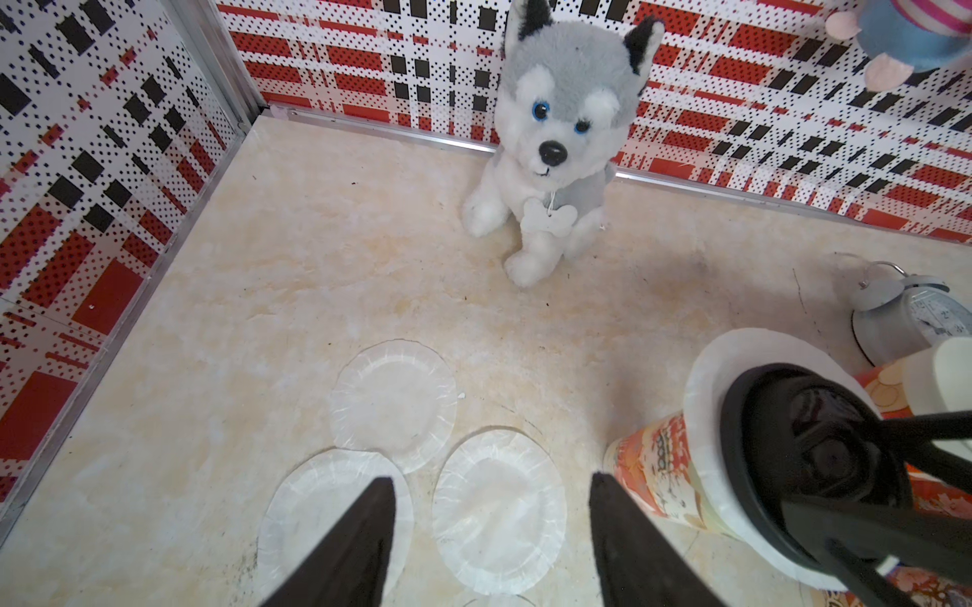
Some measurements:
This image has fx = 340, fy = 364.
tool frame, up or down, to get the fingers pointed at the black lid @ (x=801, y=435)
down
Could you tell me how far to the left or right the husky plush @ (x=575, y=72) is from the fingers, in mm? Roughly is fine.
60 to the right
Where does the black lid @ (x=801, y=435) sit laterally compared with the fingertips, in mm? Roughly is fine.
141 to the right
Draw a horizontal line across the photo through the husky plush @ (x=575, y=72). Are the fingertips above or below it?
below
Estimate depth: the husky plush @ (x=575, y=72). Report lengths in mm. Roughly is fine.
245
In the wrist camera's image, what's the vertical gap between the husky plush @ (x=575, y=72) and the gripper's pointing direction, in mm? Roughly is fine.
114 up
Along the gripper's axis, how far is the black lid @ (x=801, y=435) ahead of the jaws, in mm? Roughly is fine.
50
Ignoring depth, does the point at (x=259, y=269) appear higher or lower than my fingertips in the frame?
higher
